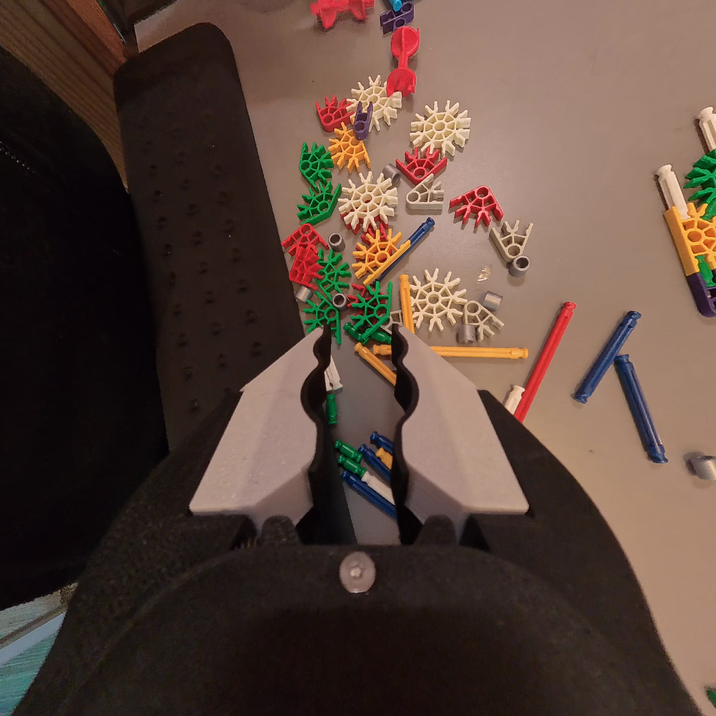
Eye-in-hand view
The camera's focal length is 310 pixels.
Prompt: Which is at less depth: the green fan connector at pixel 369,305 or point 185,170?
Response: The green fan connector at pixel 369,305.

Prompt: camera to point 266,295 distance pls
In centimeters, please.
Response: 19.2 centimetres.

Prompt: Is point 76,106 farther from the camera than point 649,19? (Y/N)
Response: Y.

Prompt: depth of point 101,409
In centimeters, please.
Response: 17.1 centimetres.

